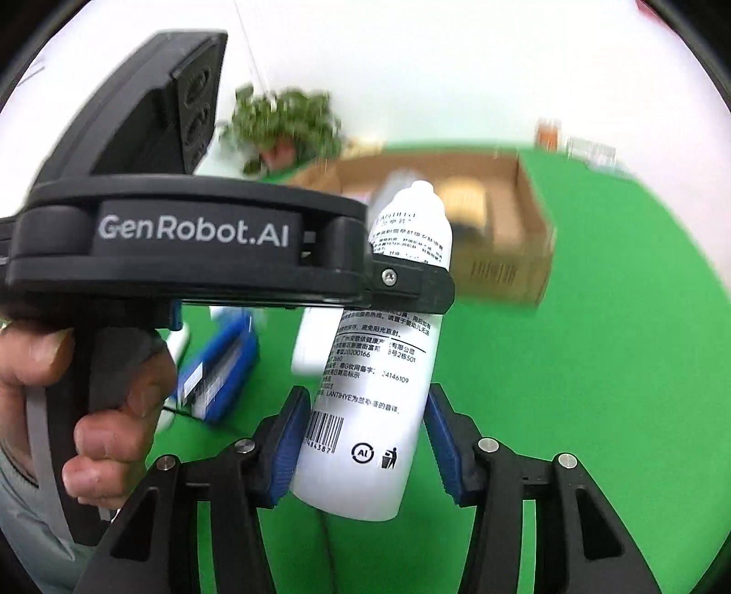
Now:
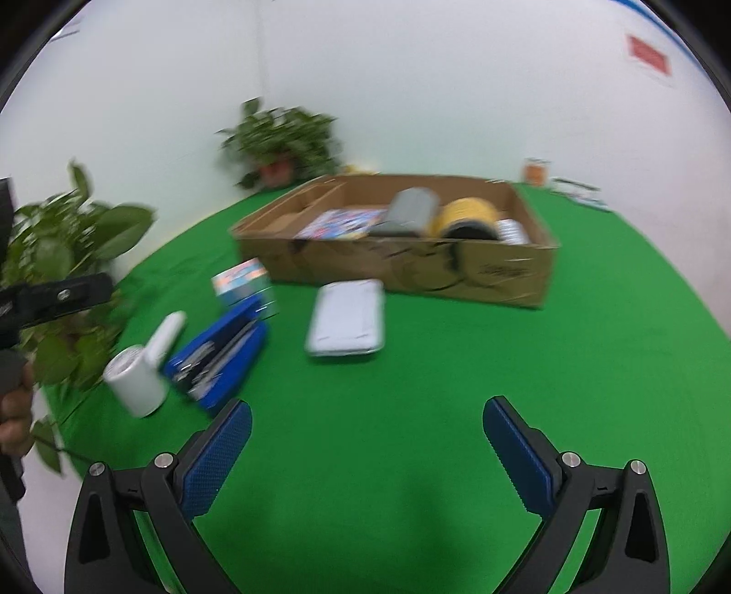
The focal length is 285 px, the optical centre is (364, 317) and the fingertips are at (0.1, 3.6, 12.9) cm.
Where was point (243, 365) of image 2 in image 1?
[236, 383]
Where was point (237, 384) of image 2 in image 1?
[232, 401]
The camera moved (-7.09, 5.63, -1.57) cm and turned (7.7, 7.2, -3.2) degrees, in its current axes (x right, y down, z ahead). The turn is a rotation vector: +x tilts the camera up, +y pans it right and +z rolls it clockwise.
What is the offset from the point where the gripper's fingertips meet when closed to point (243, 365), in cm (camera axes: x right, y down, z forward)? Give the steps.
Same point in image 1: (236, 383)
Lens distortion: too large to triangulate
Depth ≈ 26.1 cm
Right of the camera ≈ -12.1 cm
Down from the camera ≈ 4.8 cm
From the fingertips = (right, down, depth) − fingertips = (-12.1, 4.8, 26.1) − (0.1, 3.6, 12.9) = (-12.2, 1.2, 13.2) cm
Would the fingertips close on that exact spot? no
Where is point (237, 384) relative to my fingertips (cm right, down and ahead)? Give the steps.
Same point in image 1: (232, 401)
Lens distortion: too large to triangulate
Depth ≈ 25.8 cm
Right of the camera ≈ -12.7 cm
Down from the camera ≈ 6.7 cm
From the fingertips = (right, down, depth) − fingertips = (-12.7, 6.7, 25.8) − (0.1, 3.6, 12.9) = (-12.8, 3.1, 12.9) cm
Would the fingertips close on that exact spot? no
